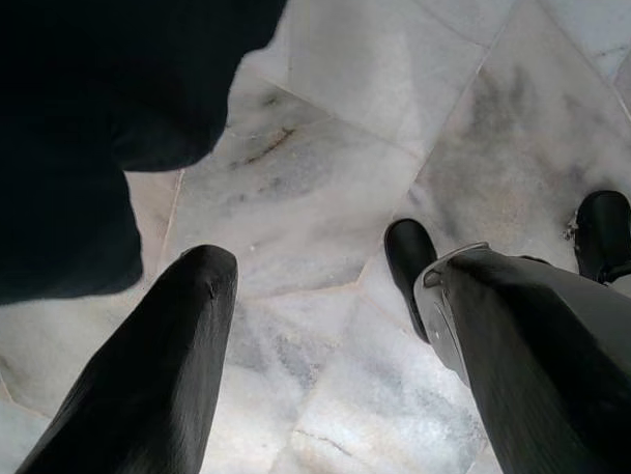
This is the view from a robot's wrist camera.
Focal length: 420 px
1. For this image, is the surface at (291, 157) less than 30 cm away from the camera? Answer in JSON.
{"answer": false}
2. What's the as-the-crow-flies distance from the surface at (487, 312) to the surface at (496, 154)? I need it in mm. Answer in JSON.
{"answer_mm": 606}
